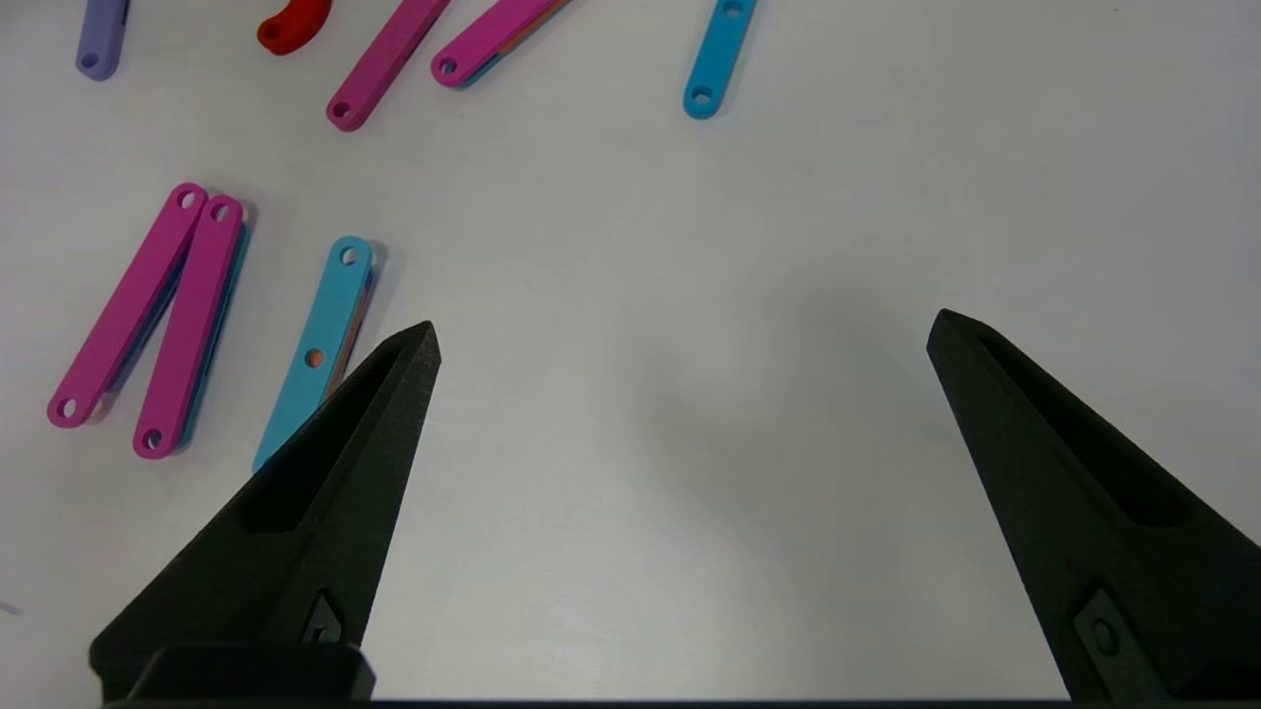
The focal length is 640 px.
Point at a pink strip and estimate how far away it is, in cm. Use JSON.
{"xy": [138, 293], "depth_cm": 30.4}
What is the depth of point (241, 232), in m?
0.32
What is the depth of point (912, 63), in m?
0.31
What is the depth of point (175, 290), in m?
0.31
